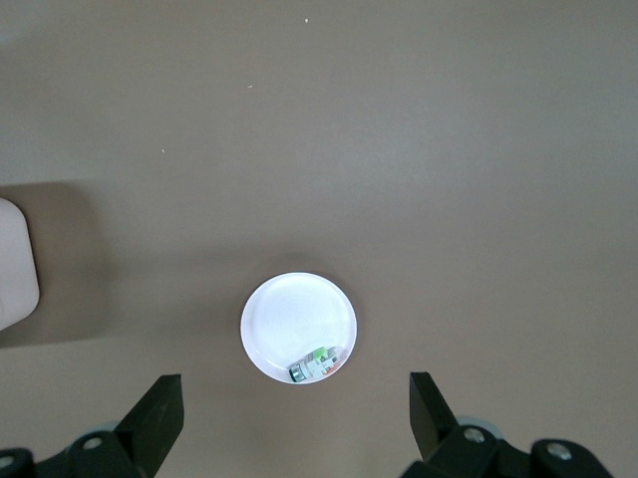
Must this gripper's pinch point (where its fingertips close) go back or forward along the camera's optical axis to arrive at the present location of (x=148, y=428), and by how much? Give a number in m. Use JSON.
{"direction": "back", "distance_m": 0.045}

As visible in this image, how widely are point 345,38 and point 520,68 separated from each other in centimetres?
27.1

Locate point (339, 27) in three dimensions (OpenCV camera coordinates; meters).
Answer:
(0.027, -0.319, 0.573)

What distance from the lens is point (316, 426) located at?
649mm

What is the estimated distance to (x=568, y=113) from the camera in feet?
1.937

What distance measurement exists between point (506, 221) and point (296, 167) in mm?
343

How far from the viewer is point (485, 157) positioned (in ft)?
1.961

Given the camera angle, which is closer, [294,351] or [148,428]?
[148,428]

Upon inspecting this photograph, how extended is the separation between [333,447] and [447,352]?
25.3cm

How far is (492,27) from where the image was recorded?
57.5cm

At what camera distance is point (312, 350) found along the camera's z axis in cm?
62.7

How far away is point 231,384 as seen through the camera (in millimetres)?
639

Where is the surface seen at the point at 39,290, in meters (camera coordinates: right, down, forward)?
(-0.454, 0.080, 0.615)

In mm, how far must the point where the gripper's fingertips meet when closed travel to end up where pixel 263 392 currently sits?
523

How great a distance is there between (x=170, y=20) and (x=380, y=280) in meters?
0.508

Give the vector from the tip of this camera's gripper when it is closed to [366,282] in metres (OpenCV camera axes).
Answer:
(0.083, 0.008, 0.457)

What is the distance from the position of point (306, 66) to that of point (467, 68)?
0.799ft

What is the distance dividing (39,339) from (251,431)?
0.382 metres

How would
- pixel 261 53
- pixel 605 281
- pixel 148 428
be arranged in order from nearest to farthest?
pixel 148 428 < pixel 261 53 < pixel 605 281

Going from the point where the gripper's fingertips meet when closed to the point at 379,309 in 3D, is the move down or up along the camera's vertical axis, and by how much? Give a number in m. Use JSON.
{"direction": "down", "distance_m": 0.052}

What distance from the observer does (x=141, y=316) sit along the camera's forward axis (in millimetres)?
624

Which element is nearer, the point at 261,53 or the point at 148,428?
the point at 148,428

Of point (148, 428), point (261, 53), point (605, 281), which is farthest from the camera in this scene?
point (605, 281)

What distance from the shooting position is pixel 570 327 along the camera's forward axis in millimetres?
632

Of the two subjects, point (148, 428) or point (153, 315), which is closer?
point (148, 428)

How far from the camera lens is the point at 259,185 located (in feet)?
1.971

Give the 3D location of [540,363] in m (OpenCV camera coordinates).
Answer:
(0.366, 0.207, 0.639)
